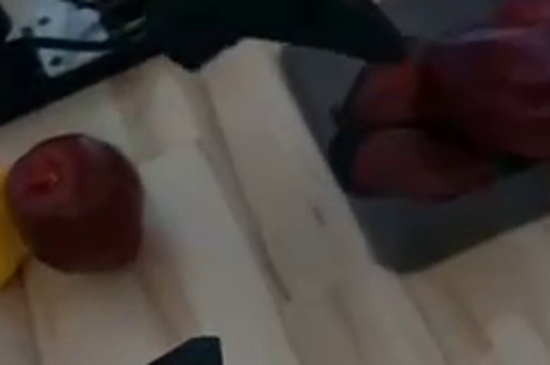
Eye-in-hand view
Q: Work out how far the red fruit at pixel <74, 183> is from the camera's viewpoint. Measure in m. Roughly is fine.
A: Roughly 0.40 meters
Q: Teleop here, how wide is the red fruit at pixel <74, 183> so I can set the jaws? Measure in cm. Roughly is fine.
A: Roughly 7 centimeters
